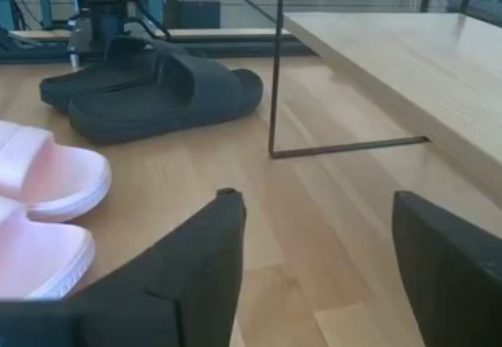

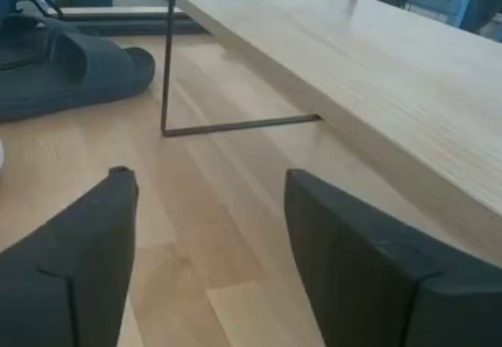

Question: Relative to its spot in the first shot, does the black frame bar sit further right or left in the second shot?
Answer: Left

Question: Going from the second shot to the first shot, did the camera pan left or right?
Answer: Left

